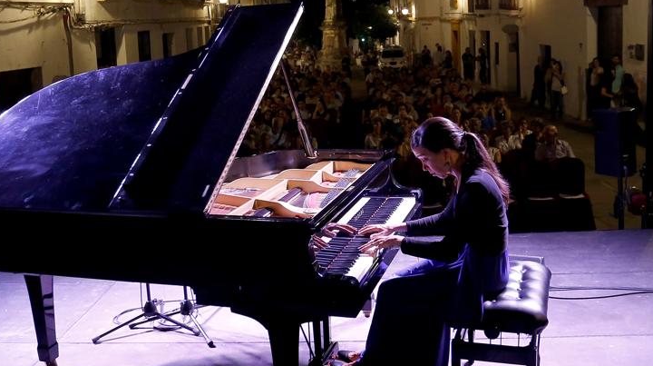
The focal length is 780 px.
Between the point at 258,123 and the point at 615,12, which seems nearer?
the point at 258,123

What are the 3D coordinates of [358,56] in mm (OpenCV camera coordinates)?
(1923, -7529, 45982)

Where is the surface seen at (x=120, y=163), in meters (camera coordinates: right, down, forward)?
(-1.00, -0.10, 3.76)

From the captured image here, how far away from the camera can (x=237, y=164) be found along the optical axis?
512cm

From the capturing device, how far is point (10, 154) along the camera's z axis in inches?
164

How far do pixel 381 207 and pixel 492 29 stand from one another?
808 inches

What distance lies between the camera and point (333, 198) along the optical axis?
3.80 metres

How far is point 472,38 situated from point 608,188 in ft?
59.2

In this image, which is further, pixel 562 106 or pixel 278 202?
pixel 562 106

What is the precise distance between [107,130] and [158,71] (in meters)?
0.48

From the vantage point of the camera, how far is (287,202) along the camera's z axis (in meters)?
4.62

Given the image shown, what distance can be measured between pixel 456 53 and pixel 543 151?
77.9 ft

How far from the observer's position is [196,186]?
11.2ft

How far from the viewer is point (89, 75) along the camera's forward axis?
14.9 ft

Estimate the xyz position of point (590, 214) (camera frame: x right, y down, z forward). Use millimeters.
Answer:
(2322, 276, 6841)

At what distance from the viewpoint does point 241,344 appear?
4.65 metres

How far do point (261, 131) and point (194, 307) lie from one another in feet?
18.7

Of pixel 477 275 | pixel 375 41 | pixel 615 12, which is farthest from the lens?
pixel 375 41

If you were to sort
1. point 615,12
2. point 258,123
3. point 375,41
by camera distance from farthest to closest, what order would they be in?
point 375,41 → point 615,12 → point 258,123

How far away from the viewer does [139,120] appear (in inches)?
158

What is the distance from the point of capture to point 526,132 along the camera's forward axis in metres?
8.55

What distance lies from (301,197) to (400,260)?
1638 mm

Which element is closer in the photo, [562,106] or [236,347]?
[236,347]
